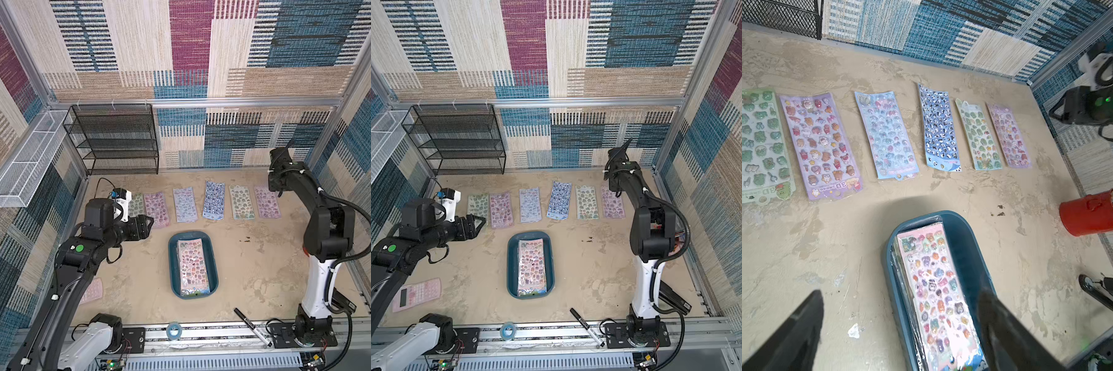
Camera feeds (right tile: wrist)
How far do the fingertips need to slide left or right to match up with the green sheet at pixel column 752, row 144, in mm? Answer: 237 mm left
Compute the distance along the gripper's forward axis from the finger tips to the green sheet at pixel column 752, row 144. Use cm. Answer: about 25.6 cm
